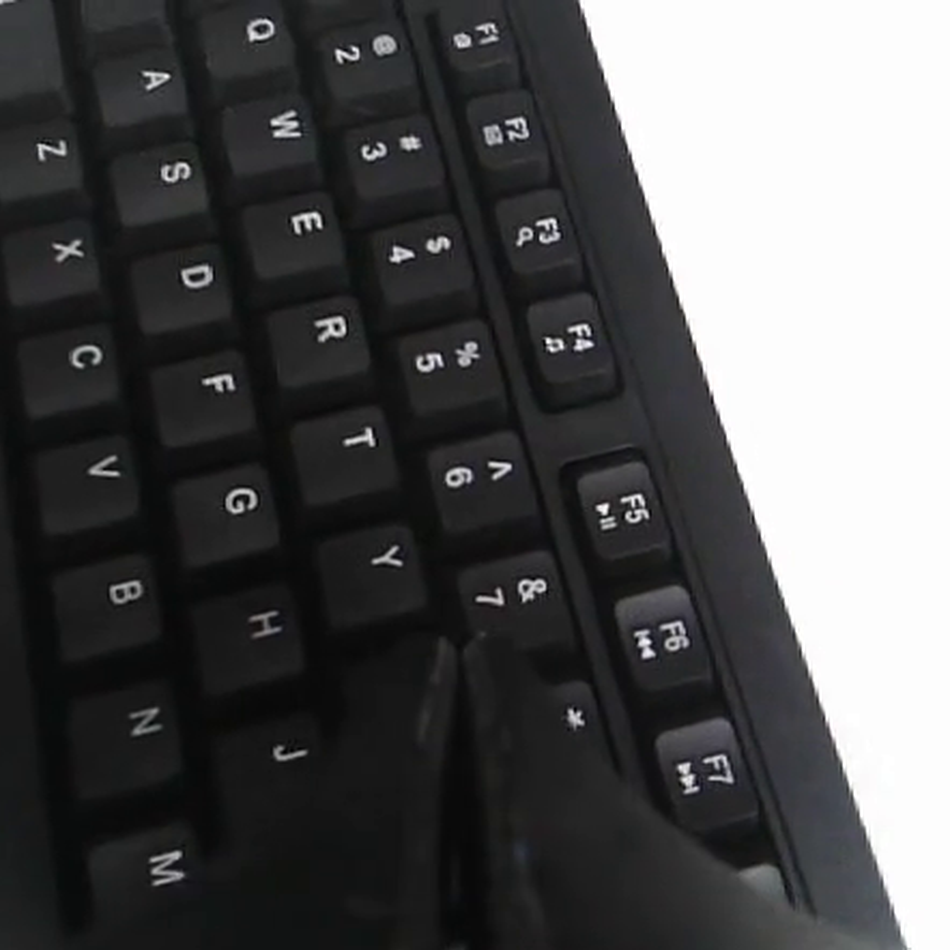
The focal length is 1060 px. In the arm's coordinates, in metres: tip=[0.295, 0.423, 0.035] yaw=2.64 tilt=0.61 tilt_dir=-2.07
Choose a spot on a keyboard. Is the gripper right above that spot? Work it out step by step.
Keyboard: pixel (235, 342)
Where the gripper would land: (453, 766)
Gap right in the image ≈ -0.033 m
Gap up in the image ≈ 0.063 m
Image right, in the arm's axes = (cos(yaw), sin(yaw)) = (cos(2.64), sin(2.64)) = (-0.877, 0.481)
Image up, in the arm's axes = (-sin(yaw), cos(yaw)) = (-0.481, -0.877)
Move = gap right × image right + gap up × image up = -0.033 × (-0.877, 0.481) + 0.063 × (-0.481, -0.877) = (-0.001, -0.071) m
Target = tip + move = (0.295, 0.423) + (-0.001, -0.071) = (0.294, 0.352) m
Length of the move = √((-0.001)² + (-0.071)²) = 0.071 m
Lined up (within 0.02 m)? 0.071 ≥ 0.02, so no
